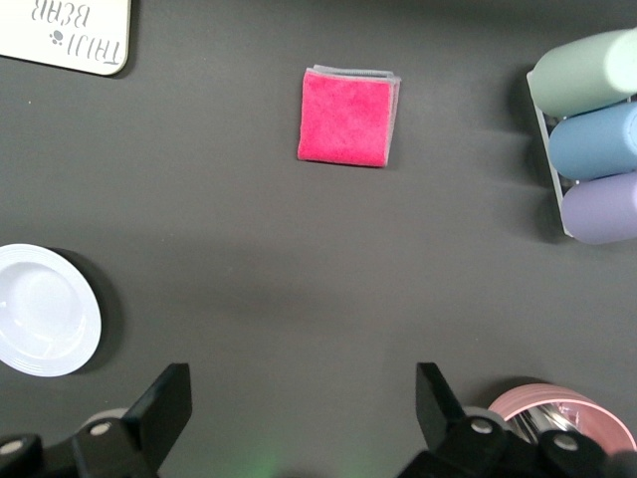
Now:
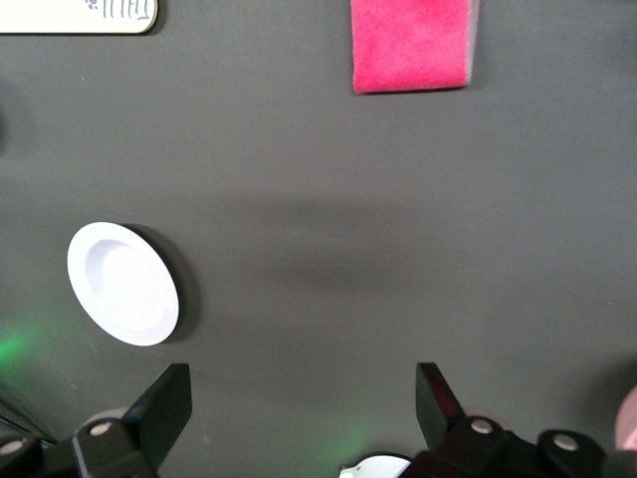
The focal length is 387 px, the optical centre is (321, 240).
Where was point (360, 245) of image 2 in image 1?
[289, 284]
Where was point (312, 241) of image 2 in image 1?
[245, 278]
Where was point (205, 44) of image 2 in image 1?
[168, 96]
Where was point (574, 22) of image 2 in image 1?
[457, 136]
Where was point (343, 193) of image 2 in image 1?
[279, 239]
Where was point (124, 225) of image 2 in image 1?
[52, 249]
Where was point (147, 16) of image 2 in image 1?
[115, 62]
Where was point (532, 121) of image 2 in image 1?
[428, 199]
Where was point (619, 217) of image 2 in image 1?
[483, 275]
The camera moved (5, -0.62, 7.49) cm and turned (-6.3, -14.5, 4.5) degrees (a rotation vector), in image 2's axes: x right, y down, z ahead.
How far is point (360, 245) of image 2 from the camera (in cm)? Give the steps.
In image 1: (289, 284)
Lens distortion: small
With the camera's turn undone = (289, 284) rotated by (6.3, 14.5, -4.5) degrees = (389, 240)
Shift in x = 389 − 360 = 29 px
Pixels from centre = 389 − 321 = 68 px
Depth = (focal length × move right − pixels from centre × move ahead) / shift = (387 × 5 − 68 × 7.49) / 29 = (1935 − 509.32) / 29 = 1425.68 / 29 = 49.2 cm
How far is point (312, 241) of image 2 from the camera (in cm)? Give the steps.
In image 1: (245, 278)
Lens distortion: small
With the camera's turn undone = (245, 278) rotated by (6.3, 14.5, -4.5) degrees = (346, 237)
Shift in x = 346 − 312 = 34 px
Pixels from centre = 346 − 321 = 25 px
Depth = (focal length × move right − pixels from centre × move ahead) / shift = (387 × 5 − 25 × 7.49) / 34 = (1935 − 187.25) / 34 = 1747.75 / 34 = 51.4 cm
